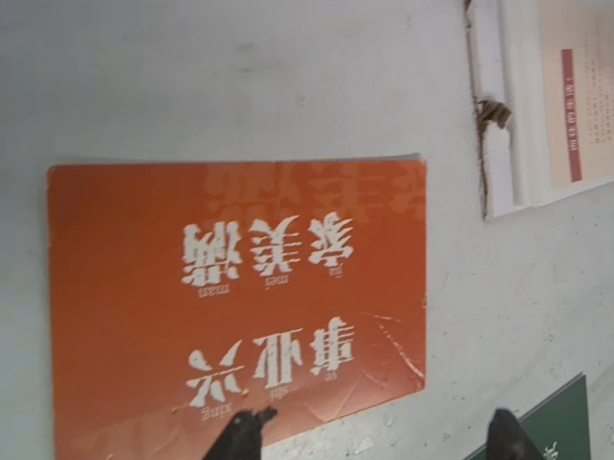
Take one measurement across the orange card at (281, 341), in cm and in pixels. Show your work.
Actual size: about 14.5 cm
Edges: (52, 346), (425, 339)
Size in pixels = sqrt((425 - 52)^2 + (346 - 339)^2) = 373 px
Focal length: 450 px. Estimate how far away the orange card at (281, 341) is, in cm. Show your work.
Depth = focal length * actual size / size in pixels = 450 * 14.5 / 373 = 17.5 cm
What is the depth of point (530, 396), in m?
0.256
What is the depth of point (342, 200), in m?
0.187
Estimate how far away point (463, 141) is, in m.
0.224
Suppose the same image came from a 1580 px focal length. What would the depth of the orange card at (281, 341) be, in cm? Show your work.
Depth = focal length * actual size / size in pixels = 1580 * 14.5 / 373 = 61.4 cm
